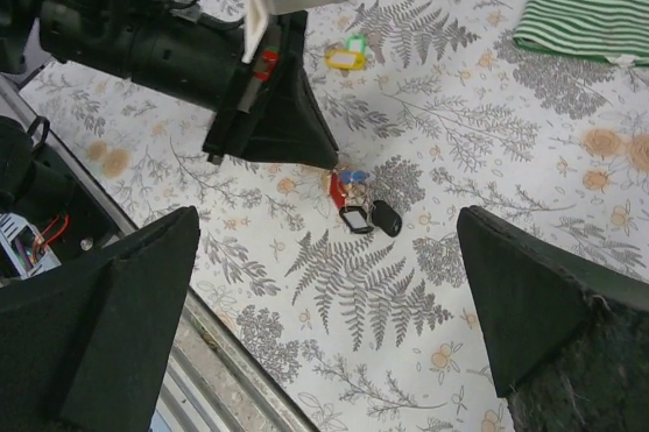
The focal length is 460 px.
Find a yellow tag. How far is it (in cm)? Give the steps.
Position in the image: (339, 58)
Edge pixels: (325, 57), (363, 62)
Size in pixels = sqrt((363 - 325)^2 + (62 - 57)^2) = 38 px
Actual size: about 4.7 cm
Depth = focal length * actual size / size in pixels = 460 * 4.7 / 38 = 56.9 cm
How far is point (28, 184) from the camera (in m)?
0.486
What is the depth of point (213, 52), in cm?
26.4
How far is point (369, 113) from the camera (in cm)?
49.7
